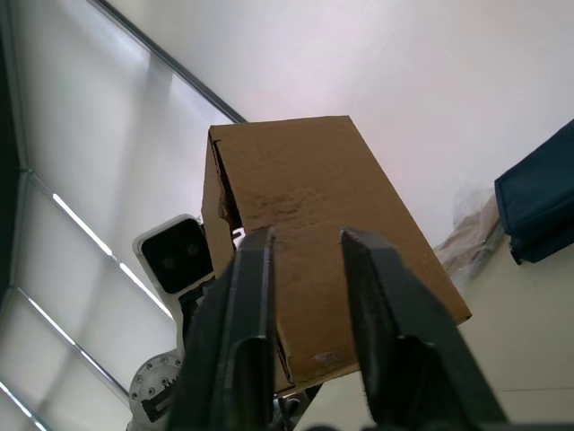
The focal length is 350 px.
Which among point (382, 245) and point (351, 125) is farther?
point (351, 125)

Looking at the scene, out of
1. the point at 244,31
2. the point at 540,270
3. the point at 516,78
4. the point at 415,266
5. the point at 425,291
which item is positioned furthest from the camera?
the point at 244,31

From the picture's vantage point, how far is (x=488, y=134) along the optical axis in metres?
0.689

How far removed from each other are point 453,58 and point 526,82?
0.427 ft

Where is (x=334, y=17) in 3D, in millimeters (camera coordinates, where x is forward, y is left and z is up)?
(725, -97, 405)

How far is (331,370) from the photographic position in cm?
9.5

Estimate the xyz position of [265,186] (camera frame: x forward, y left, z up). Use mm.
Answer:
(125, 8, 9)

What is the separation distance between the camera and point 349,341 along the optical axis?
0.100 metres

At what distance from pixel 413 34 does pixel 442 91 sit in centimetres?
12.2

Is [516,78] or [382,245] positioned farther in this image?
[516,78]

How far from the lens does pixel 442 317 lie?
0.210ft

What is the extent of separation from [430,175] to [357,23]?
1.174 feet

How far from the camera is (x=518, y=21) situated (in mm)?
565

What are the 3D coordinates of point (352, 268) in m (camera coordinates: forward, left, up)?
(0.086, -0.016, -0.014)

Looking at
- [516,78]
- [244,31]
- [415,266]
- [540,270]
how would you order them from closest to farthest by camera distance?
[415,266]
[540,270]
[516,78]
[244,31]

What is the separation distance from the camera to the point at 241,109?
36.89 inches

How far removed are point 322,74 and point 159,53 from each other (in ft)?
1.591

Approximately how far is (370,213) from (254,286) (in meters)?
0.071

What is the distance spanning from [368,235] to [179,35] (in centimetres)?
101.1

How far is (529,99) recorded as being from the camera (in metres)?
0.618

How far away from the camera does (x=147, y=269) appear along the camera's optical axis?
9.09 inches

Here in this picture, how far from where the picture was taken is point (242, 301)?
67mm

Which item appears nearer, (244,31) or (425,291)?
(425,291)
